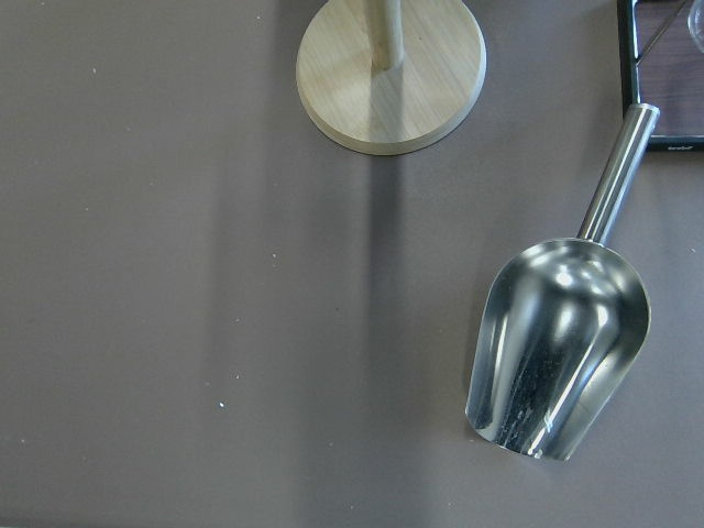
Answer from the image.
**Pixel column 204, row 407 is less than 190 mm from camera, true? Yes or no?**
No

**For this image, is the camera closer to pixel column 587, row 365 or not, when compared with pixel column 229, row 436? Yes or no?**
Yes

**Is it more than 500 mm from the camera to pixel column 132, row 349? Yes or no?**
No

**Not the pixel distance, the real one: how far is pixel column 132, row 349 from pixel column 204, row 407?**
About 76 mm apart.

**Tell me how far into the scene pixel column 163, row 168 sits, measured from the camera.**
Roughly 426 mm from the viewpoint.

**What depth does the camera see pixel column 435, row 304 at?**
I'd estimate 374 mm.

